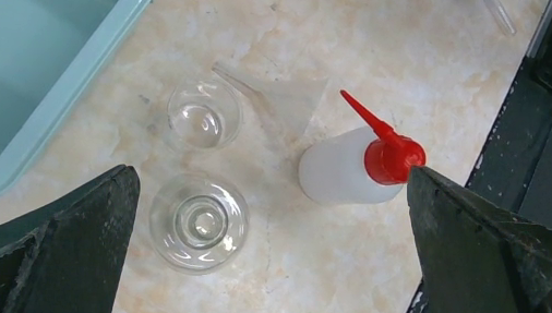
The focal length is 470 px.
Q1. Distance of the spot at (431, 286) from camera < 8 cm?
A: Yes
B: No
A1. B

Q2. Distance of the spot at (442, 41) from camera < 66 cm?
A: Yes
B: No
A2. A

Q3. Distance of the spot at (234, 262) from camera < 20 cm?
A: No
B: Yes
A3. A

